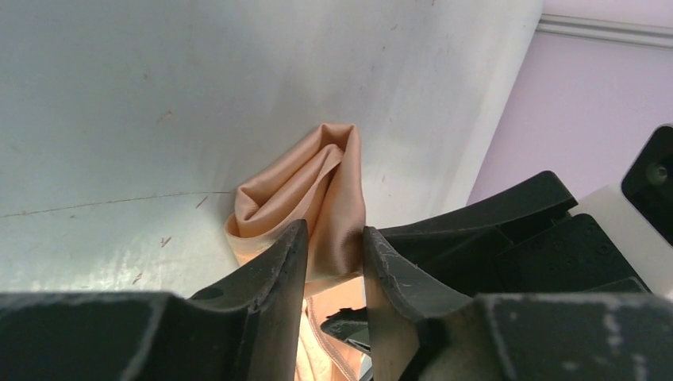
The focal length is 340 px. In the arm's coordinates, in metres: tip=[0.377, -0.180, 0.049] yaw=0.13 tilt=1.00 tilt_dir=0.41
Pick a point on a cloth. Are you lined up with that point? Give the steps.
Cloth: pixel (307, 188)
Where the gripper would land, going straight down: (334, 232)
Error right in the picture ≈ 0.005 m (measured parallel to the ground, though from here the point appears left of the landing spot)
Error up in the picture ≈ 0.013 m
Picture right, in the arm's axes = (cos(yaw), sin(yaw)) = (cos(0.13), sin(0.13)) = (0.992, 0.130)
Picture up, in the arm's axes = (-sin(yaw), cos(yaw)) = (-0.130, 0.992)
Move = error right * picture right + error up * picture up = 0.005 * (0.992, 0.130) + 0.013 * (-0.130, 0.992) = (0.003, 0.014) m
Goal = tip + move = (0.377, -0.180) + (0.003, 0.014) = (0.380, -0.166) m
Length of the move = sqrt(0.003^2 + 0.014^2) = 0.014 m
Lined up (within 0.02 m)? 0.014 < 0.02, so yes
